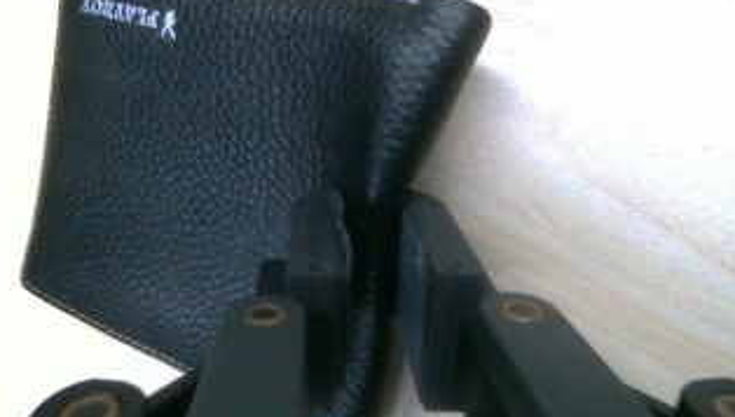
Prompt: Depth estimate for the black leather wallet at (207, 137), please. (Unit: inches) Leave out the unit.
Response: 4.0

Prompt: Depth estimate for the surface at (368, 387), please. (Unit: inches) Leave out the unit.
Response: 3.8

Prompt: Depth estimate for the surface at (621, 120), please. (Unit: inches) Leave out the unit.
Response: 4.4

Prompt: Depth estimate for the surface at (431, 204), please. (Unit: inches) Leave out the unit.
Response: 3.7

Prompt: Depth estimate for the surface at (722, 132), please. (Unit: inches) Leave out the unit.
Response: 4.2

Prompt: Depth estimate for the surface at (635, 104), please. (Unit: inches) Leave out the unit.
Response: 4.4

